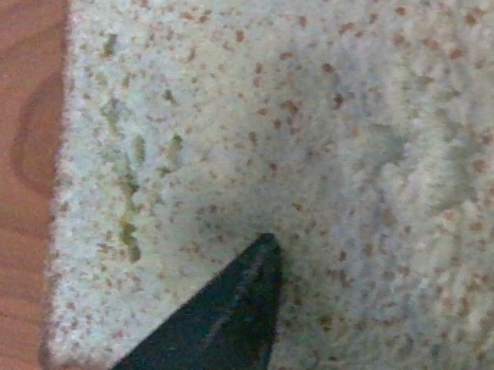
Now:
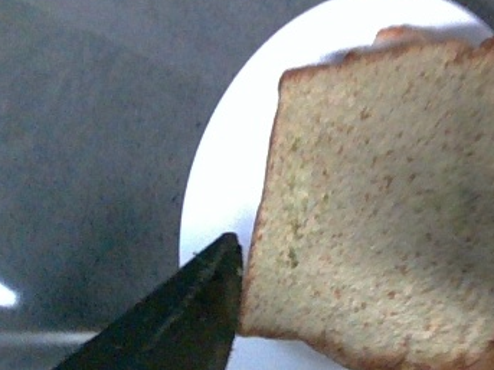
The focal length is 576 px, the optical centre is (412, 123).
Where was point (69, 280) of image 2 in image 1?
out of view
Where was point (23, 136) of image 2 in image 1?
out of view
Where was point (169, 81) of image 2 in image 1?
out of view
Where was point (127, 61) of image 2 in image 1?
out of view
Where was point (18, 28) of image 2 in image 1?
out of view
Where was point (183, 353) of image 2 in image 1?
on the gripper
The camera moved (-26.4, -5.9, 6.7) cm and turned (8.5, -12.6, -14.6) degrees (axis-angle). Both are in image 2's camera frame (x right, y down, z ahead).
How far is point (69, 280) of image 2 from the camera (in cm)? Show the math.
In image 1: out of view, so can't triangulate
Depth by eye ≈ 39.0 cm
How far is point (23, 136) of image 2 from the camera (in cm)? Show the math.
In image 1: out of view, so can't triangulate
Depth by eye ≈ 49.7 cm
